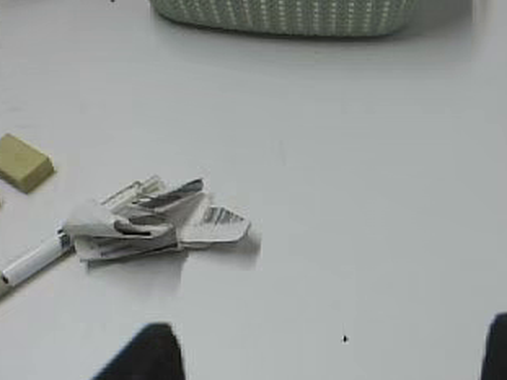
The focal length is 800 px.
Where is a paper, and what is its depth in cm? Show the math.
Position in the image: (147, 219)
Edges: (62, 227), (222, 207)
Size in the image = sqrt((222 - 62)^2 + (227 - 207)^2) = 161 px
Real size ≈ 8.1 cm
Distance from the camera = focal length * real size / size in the image = 800 * 8.1 / 161 = 40.2 cm
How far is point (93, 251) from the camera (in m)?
0.403
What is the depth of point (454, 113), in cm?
47.3
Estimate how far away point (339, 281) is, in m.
0.399
